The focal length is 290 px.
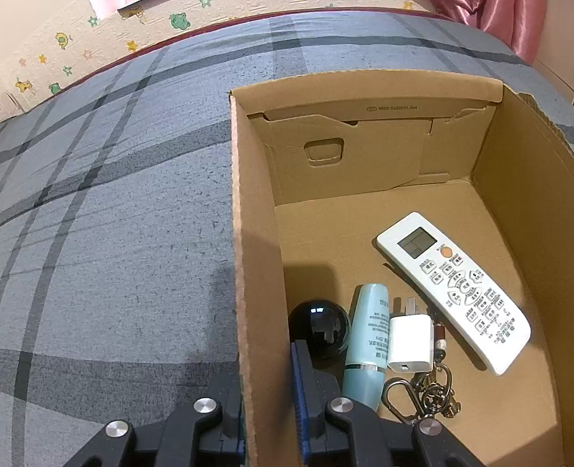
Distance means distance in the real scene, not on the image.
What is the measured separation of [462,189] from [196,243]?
0.843 feet

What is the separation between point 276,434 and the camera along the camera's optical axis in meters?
0.079

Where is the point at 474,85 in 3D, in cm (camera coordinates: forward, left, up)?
(16.7, -14.3, 11.9)

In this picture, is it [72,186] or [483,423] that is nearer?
[483,423]

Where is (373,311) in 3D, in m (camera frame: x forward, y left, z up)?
(0.167, -0.054, -0.046)

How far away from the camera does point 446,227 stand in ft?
0.728

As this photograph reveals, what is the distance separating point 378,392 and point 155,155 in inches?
14.19

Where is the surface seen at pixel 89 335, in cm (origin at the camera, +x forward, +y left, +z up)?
(20.5, 17.8, -8.6)

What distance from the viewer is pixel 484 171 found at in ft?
0.734

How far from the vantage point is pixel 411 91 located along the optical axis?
0.576ft

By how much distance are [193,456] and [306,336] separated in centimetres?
10.9

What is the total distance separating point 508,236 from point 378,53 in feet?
1.370

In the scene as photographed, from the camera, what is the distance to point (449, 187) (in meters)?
0.246

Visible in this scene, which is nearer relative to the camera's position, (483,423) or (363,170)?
(483,423)

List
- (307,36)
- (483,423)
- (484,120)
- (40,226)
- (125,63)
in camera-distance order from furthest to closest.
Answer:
(125,63)
(307,36)
(40,226)
(484,120)
(483,423)

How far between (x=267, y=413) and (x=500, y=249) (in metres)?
0.235

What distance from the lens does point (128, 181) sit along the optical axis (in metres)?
0.324

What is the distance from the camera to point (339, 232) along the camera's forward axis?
0.759 ft

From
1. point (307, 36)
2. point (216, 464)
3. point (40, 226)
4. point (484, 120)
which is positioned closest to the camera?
point (216, 464)

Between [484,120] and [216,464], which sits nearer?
[216,464]

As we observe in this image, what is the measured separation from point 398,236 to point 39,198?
52.5 cm

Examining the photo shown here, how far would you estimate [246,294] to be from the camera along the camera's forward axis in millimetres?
90

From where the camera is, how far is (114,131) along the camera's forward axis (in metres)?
0.416
